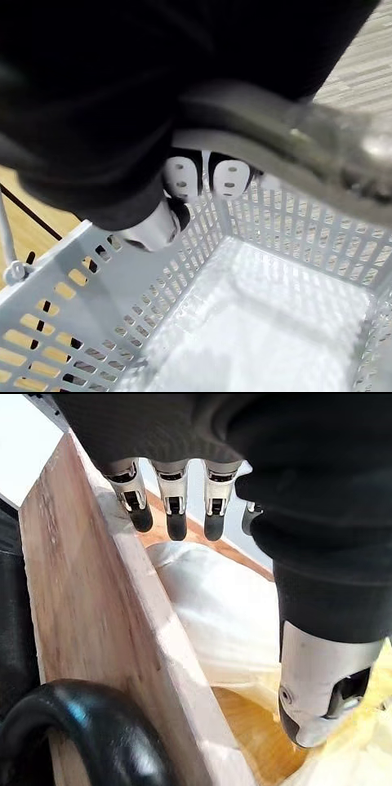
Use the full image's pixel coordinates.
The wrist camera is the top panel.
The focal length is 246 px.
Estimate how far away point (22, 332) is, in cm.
17.0
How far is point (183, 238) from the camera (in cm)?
30.6
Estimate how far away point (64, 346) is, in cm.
20.5
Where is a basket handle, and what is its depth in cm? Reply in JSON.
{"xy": [335, 156], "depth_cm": 5.9}
